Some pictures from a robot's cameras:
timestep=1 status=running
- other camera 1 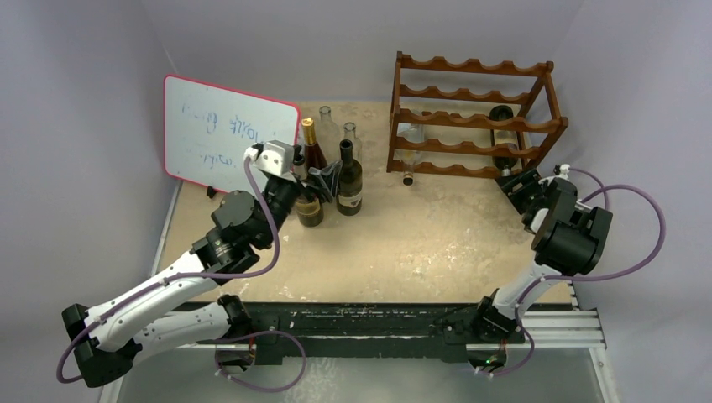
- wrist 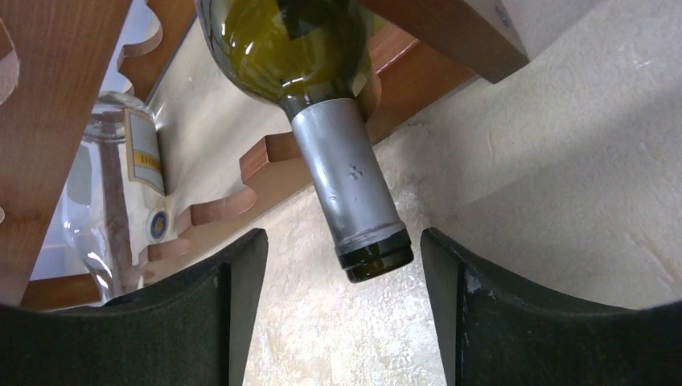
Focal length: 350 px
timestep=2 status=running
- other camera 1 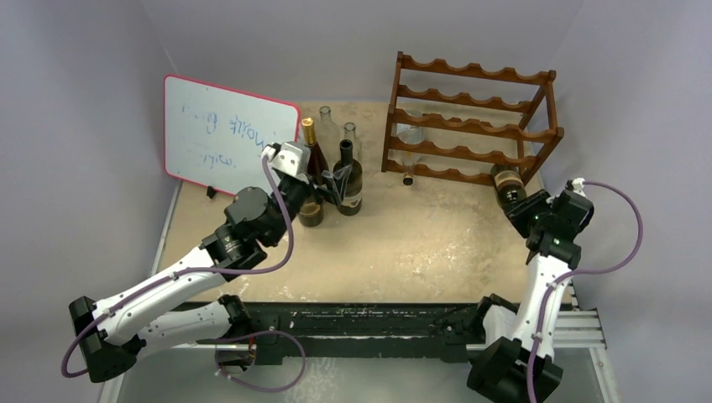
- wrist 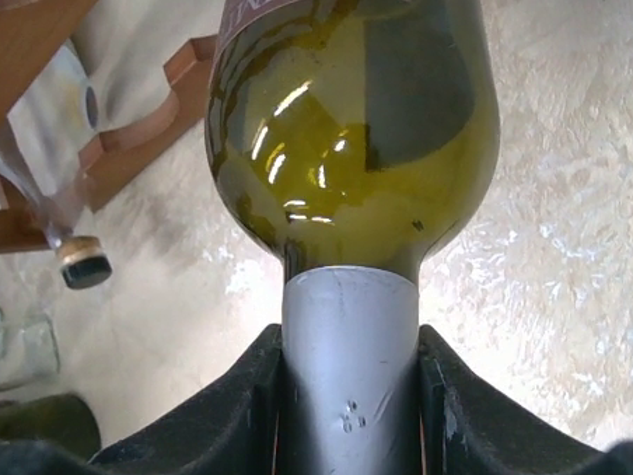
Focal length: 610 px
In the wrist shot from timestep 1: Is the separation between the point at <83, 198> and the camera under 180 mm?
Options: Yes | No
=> No
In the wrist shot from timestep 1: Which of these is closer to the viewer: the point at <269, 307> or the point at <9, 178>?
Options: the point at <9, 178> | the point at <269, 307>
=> the point at <9, 178>
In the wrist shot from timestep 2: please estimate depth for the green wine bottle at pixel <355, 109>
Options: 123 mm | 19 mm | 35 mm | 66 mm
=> 123 mm
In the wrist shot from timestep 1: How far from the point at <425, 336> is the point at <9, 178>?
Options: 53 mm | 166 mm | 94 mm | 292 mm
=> 166 mm
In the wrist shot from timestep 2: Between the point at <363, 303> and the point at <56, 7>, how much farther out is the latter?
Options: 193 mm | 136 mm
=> 136 mm
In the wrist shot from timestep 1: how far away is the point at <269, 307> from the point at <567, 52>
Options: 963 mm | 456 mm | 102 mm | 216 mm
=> 216 mm
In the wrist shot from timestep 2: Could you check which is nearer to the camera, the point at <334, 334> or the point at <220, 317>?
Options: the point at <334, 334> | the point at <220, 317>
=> the point at <334, 334>
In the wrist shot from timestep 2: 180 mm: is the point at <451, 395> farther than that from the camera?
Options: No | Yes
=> No
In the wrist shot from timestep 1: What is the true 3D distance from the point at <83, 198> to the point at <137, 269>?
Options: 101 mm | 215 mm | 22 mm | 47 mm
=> 101 mm
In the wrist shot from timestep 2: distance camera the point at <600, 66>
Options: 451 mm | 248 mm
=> 248 mm
